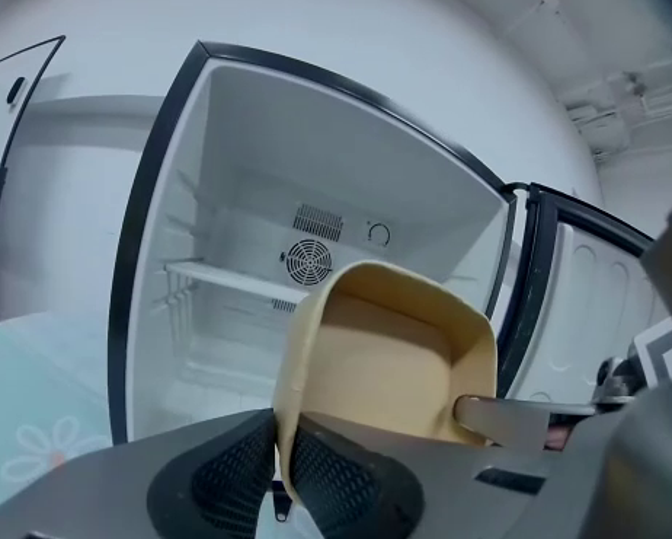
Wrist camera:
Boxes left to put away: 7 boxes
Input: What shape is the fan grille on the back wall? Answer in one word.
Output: Round
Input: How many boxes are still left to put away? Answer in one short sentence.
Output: There are 7 boxes left to put away.
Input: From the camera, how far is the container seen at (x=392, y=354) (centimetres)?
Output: 15.0 cm
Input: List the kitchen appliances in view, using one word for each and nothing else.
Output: Fridge
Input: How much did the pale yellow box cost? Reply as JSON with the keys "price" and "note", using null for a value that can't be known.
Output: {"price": null, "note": "The photo doesn't show what the box cost, so I can't tell."}
